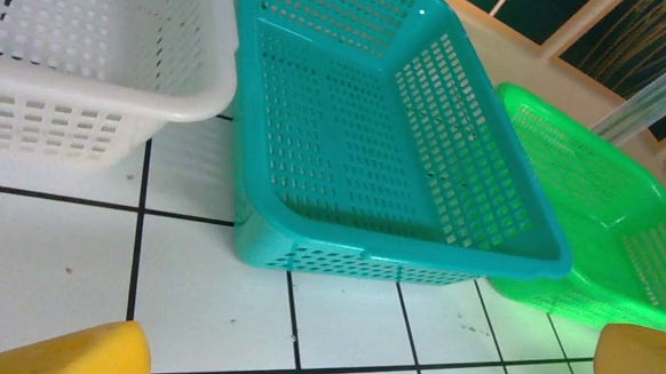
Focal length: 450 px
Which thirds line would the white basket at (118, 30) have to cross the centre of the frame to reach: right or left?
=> right
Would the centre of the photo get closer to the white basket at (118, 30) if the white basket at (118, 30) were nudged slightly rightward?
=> yes
